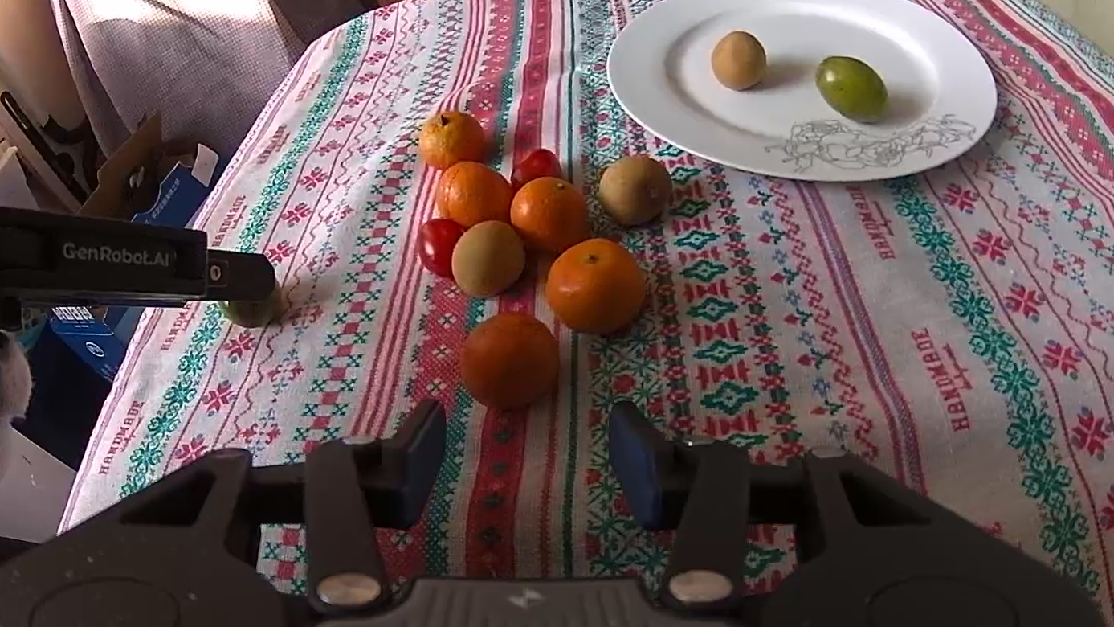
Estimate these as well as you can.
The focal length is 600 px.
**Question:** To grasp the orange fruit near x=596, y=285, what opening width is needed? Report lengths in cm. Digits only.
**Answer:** 3

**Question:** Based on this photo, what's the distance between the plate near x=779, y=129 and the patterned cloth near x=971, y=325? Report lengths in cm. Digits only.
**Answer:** 12

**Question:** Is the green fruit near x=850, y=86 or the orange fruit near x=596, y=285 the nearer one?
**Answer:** orange fruit

